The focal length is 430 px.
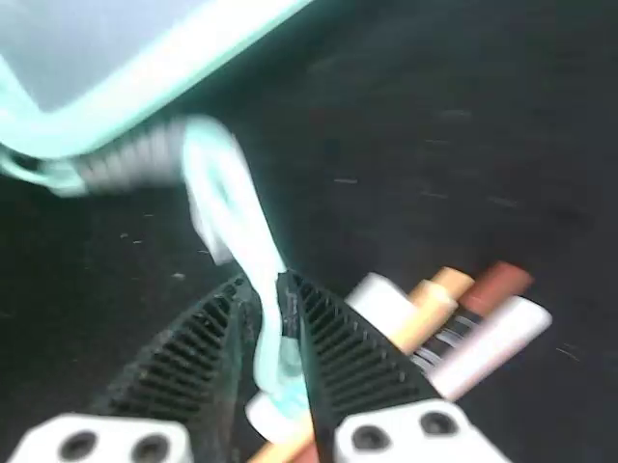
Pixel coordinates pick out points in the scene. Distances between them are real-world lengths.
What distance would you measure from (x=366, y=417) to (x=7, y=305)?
154mm

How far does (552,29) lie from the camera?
5.77 inches

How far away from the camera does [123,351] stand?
175 millimetres

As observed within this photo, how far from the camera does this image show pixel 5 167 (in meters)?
0.149

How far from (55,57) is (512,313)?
0.192 m

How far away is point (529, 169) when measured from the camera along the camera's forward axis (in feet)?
0.537

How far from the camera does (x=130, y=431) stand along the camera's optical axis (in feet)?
0.241

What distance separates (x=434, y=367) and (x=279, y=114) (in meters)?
0.121

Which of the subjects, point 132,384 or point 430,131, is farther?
point 430,131

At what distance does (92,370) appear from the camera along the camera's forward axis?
17.6 centimetres

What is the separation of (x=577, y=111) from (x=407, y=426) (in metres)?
0.136

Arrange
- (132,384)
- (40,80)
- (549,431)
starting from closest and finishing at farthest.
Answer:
(132,384), (40,80), (549,431)

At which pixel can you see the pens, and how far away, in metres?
(463, 329), 0.182 metres

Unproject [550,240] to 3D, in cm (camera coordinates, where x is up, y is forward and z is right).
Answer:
(-0.3, 17.5, 9.1)

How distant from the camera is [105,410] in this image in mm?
81

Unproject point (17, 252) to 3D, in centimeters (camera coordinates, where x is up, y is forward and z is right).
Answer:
(-0.7, 15.9, -11.1)

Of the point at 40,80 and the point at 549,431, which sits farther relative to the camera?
the point at 549,431

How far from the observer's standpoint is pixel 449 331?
182 millimetres
